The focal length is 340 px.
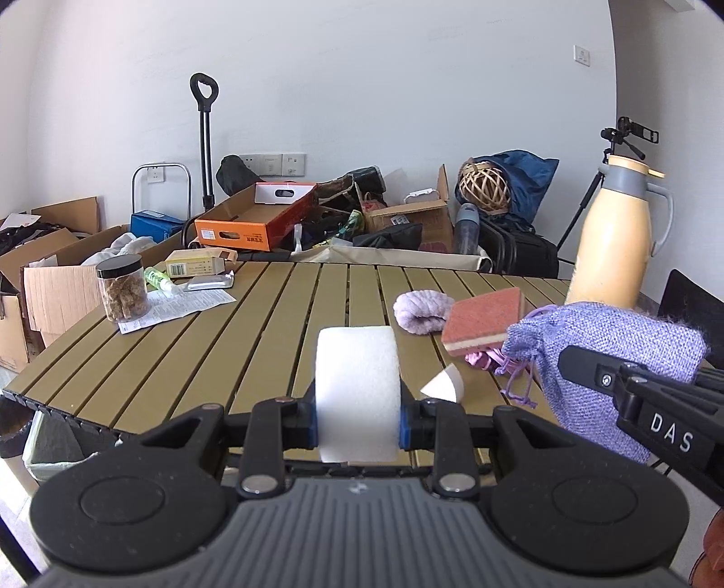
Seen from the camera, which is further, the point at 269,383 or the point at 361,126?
the point at 361,126

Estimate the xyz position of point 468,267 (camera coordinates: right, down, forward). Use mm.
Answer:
(271, -89, 816)

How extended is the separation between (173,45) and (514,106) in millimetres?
1443

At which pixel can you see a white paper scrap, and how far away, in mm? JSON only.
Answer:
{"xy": [446, 385], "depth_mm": 337}

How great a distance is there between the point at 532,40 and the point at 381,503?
5.409 ft

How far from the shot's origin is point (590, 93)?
1054 millimetres

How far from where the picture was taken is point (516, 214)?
108.5cm

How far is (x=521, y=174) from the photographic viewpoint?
3.459ft

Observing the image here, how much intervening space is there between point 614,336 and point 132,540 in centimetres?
19.8

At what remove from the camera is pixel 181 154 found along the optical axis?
1143 mm

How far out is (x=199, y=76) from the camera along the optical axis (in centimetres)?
77.9

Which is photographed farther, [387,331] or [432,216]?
[432,216]

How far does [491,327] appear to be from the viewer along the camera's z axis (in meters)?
0.367

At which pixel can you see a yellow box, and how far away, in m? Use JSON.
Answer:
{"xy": [198, 265], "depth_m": 0.640}

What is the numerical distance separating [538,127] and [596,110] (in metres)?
0.385

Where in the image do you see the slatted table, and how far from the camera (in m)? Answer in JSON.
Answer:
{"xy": [226, 343], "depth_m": 0.433}

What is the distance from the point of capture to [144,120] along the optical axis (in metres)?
1.058

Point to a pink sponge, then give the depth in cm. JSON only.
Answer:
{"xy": [482, 324], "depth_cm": 38.0}

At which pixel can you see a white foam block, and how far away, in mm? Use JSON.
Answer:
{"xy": [357, 388], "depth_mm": 114}

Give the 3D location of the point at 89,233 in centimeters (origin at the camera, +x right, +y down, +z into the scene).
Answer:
(-127.1, -32.4, 118.6)

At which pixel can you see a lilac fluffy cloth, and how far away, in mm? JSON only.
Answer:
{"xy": [418, 311], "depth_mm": 462}

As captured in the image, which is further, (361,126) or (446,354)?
(361,126)

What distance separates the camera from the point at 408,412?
0.105m
